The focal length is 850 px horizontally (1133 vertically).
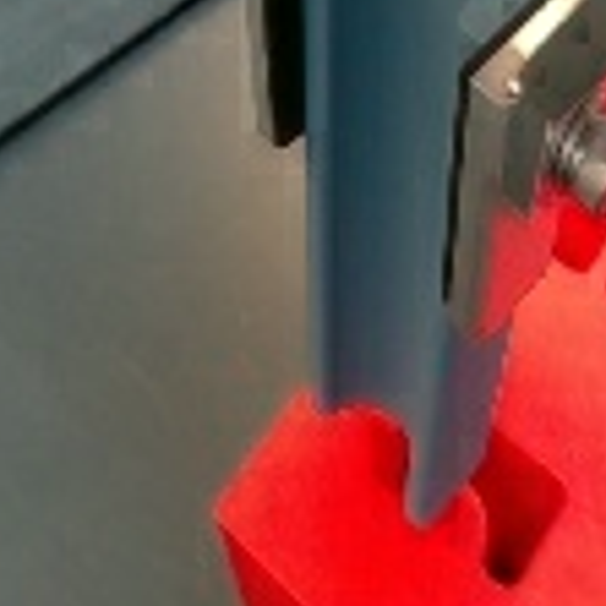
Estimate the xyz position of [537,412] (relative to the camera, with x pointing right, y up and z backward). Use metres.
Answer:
(0.060, -0.021, -0.212)

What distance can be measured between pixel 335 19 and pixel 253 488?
0.326ft

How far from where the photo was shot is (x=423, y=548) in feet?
0.65

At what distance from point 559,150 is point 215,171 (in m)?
0.24

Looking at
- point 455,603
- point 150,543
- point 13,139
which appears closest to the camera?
point 455,603

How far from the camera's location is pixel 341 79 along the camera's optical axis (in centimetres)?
15.1

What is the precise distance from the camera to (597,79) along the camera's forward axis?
0.355 feet

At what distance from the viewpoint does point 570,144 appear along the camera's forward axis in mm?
110

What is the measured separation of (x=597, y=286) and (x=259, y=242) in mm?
133

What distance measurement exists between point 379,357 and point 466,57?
79 mm

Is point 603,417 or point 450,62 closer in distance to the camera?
point 450,62

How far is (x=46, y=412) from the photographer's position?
0.962 feet

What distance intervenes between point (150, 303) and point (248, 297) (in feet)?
0.12

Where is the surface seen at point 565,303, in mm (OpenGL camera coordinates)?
(71, 0, -227)

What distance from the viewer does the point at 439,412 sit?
173mm

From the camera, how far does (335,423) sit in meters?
0.22

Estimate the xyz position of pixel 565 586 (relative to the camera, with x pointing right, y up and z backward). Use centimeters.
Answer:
(6.0, -4.9, -18.9)

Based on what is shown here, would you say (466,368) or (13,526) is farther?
(13,526)

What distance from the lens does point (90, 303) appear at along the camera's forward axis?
0.31 m

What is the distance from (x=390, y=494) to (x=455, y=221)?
0.09m

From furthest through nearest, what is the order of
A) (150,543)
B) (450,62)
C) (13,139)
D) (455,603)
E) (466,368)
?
(13,139) → (150,543) → (455,603) → (466,368) → (450,62)

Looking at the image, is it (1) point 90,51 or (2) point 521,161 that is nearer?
(2) point 521,161

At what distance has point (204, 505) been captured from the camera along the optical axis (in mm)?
268
